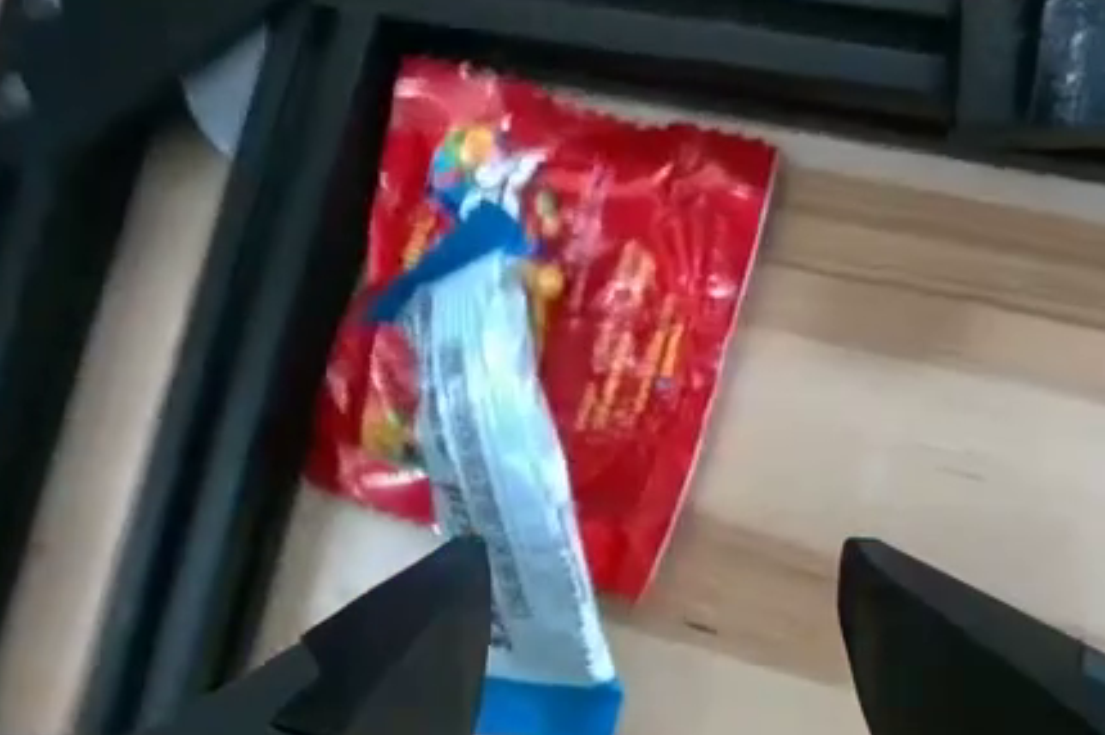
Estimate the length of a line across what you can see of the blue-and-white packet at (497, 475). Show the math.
True size ≈ 2.2 cm
Endpoints: (433, 489), (564, 462)
Apparent size = √((564 − 433)² + (489 − 462)²) = 134 px
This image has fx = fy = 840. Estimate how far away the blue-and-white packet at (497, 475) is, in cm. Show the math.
Distance = focal length × true size ÷ apparent size = 840 × 2.2 ÷ 134 = 13.8 cm
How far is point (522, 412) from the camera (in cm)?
13.4
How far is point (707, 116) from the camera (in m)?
0.15
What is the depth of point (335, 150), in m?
0.14
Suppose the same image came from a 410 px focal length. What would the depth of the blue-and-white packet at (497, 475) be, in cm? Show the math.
Distance = focal length × true size ÷ apparent size = 410 × 2.2 ÷ 134 = 6.7 cm
